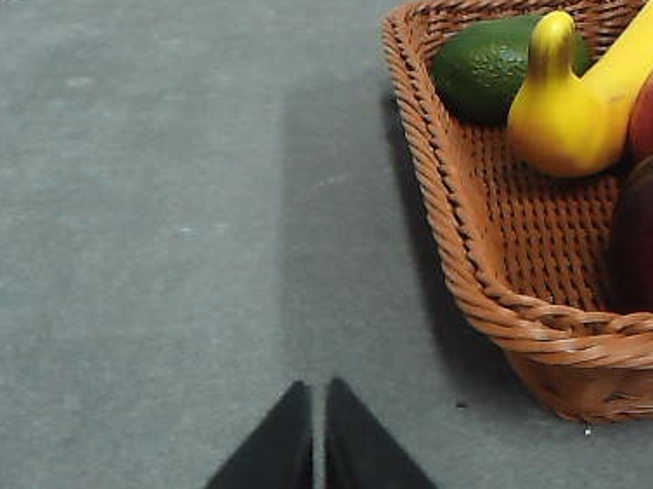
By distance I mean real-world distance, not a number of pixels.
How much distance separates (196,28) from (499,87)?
0.958 ft

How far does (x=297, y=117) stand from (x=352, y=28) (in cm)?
15.5

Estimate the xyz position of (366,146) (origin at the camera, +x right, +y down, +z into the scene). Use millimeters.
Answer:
(22, -54, 432)

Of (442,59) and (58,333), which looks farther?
(442,59)

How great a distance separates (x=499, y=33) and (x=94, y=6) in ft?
1.297

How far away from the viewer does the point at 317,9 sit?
627 millimetres

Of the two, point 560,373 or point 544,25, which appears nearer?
point 560,373

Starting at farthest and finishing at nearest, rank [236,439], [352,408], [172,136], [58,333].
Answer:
[172,136]
[58,333]
[236,439]
[352,408]

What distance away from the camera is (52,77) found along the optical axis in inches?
20.85

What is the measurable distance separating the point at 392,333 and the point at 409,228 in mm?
74

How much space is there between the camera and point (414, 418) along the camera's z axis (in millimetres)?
273

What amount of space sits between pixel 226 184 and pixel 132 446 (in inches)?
6.66

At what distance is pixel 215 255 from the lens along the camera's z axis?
1.163 feet

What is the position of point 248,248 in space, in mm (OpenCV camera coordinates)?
(-35, 2, 357)

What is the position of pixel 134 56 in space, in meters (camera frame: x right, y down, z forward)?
(-0.138, -0.135, 0.559)

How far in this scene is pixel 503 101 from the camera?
0.402 meters

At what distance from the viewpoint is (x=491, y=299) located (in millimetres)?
227

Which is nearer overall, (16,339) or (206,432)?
(206,432)

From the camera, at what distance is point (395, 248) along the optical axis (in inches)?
13.89

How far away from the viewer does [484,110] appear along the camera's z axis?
1.349 ft

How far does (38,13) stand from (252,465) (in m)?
0.641

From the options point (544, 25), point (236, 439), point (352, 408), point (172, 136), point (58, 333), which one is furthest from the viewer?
point (172, 136)

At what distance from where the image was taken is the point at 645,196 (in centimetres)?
27.2
